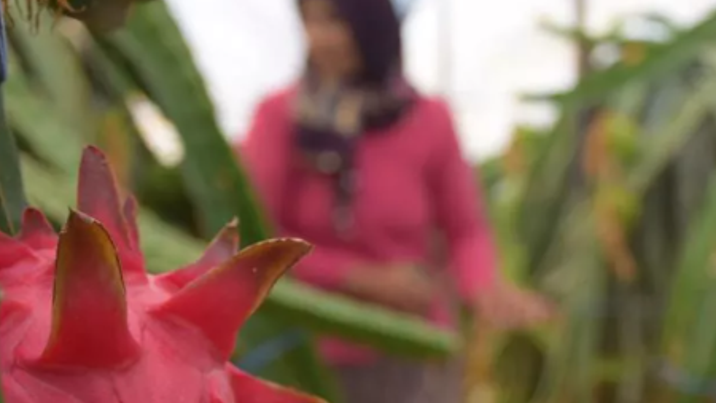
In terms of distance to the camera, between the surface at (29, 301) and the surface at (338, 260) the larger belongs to the surface at (338, 260).
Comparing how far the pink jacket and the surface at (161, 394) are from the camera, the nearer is the surface at (161, 394).
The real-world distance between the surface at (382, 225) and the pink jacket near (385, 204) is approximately 0.04 meters.
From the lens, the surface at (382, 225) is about 3.26 meters away.
